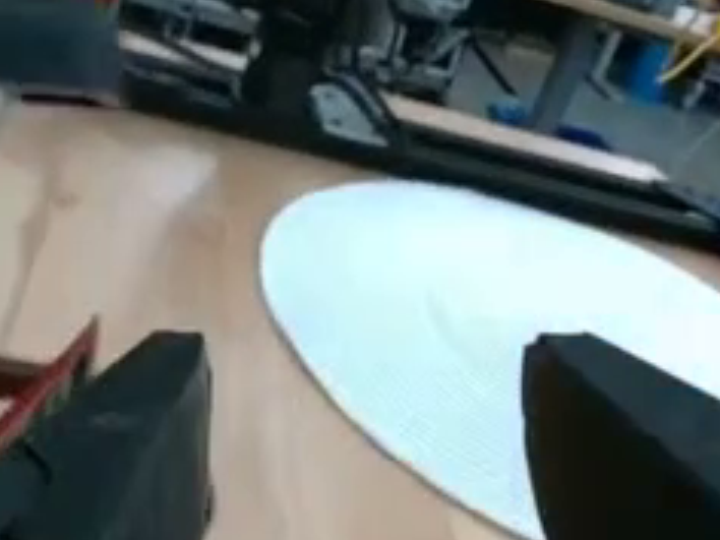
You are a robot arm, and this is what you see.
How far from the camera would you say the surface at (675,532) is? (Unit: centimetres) 7.7cm
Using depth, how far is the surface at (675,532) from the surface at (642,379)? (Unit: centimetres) 1.7cm
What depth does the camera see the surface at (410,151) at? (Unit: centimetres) 70.6cm
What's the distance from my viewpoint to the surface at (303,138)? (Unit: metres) 0.683m
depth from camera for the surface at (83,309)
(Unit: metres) 0.443m
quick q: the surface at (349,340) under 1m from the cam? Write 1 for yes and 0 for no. 1
